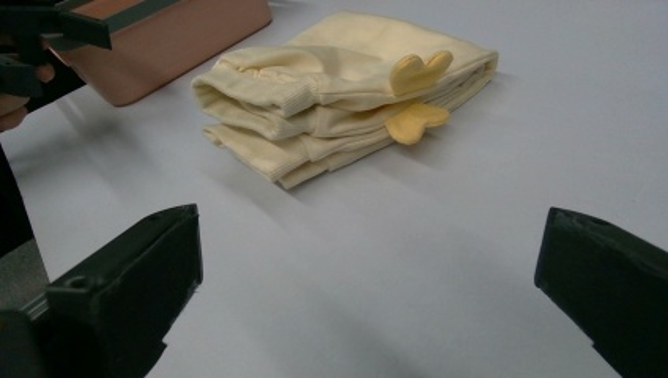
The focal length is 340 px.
- Find the real distance, not the image one, between the surface at (x=104, y=98) and the surface at (x=549, y=241). Give it in inches. Round it. Leave out the unit.
= 19
- Please report the distance between the lens and the surface at (x=549, y=241). Give it in inches. Round it. Leave out the unit.
= 3
- The surface at (x=308, y=128) closer than the surface at (x=500, y=281)? Yes or no?
= No
- Quick check: how far is the surface at (x=500, y=281) from the surface at (x=547, y=65)? Give it in inches. Round it. Leave out the unit.
= 8
- Which is at a greater distance from the camera, the surface at (x=618, y=164) or the surface at (x=104, y=98)?
= surface at (x=104, y=98)
- Depth to the surface at (x=547, y=65), please. Give it in inches. Round it. Leave out the unit.
= 11
- How far back from the lens is the surface at (x=246, y=150)? Give it in inches. Round it. Leave out the unit.
= 9
- What is the true 3D distance from the surface at (x=246, y=150) to the surface at (x=308, y=128)? Give it in inches. Round it. Leave out the unit.
= 2
